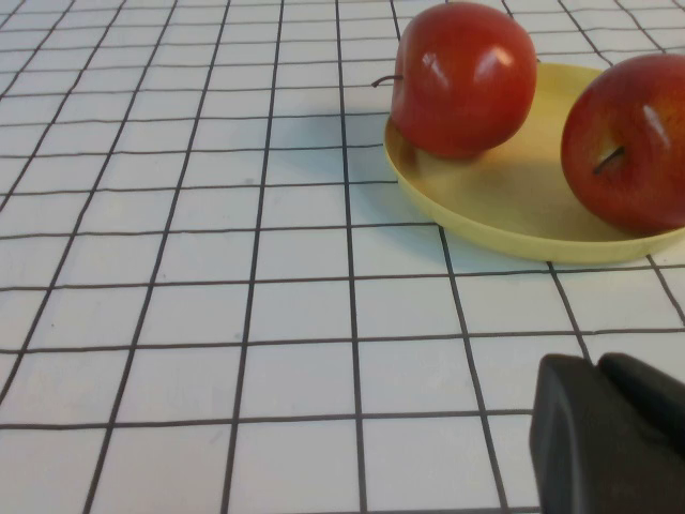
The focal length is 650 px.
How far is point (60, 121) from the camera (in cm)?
43.2
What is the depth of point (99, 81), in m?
0.473
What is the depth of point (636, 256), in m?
0.309
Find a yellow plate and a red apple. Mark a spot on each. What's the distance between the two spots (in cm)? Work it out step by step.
Yellow plate: at (507, 200), depth ≈ 35.2 cm
Red apple: at (624, 131), depth ≈ 28.7 cm
Offset in the image plane ≈ 4.1 cm
Depth offset = 35.2 - 28.7 = 6.5 cm
Distance = √(offset in the image plane² + depth offset²) = √(4.1² + 6.5²) = 7.7 cm
